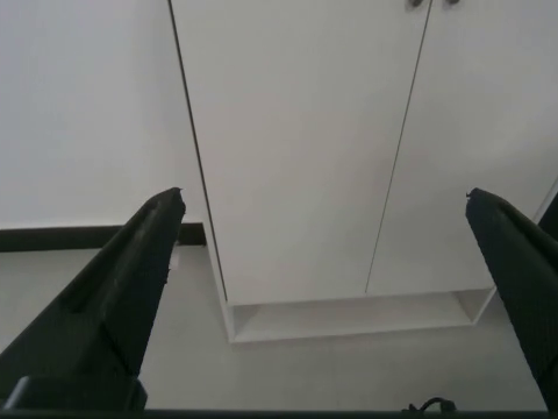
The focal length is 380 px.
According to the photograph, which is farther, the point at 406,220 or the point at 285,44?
the point at 406,220

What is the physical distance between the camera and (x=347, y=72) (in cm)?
37.8

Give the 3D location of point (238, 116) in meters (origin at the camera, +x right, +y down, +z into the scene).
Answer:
(-0.041, -0.096, 0.398)

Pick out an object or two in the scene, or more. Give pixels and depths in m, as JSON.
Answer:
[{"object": "cabinet doors", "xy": [310, 139], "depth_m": 0.424}]

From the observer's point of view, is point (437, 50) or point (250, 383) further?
point (250, 383)

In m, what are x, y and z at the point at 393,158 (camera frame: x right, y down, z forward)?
(0.139, -0.061, 0.454)

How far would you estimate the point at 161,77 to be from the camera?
62.0 cm

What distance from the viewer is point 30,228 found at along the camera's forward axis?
0.806 meters

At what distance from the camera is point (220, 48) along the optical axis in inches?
13.87

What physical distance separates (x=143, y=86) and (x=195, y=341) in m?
0.427

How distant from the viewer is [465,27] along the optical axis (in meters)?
0.353

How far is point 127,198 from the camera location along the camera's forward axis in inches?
30.39

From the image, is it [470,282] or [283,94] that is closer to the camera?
[283,94]

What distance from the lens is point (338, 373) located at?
1.960 feet

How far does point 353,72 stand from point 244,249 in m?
0.272

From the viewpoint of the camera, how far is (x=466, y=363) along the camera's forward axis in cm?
60.2

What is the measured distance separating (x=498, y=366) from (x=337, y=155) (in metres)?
0.461

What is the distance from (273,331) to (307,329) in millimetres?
58
